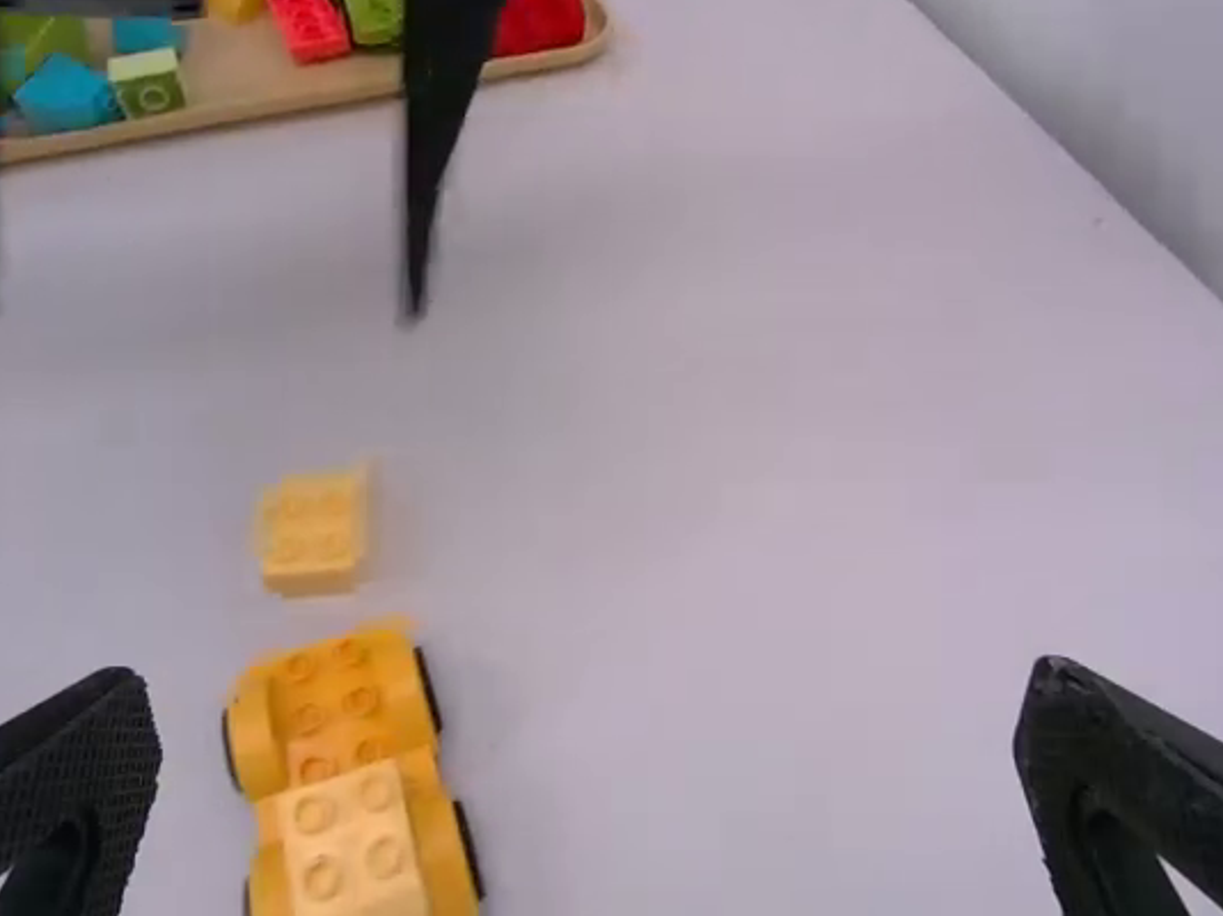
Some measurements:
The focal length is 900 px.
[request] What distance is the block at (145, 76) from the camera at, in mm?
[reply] It's 437 mm away.
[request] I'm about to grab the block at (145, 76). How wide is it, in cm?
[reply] I'd put it at 3.0 cm.
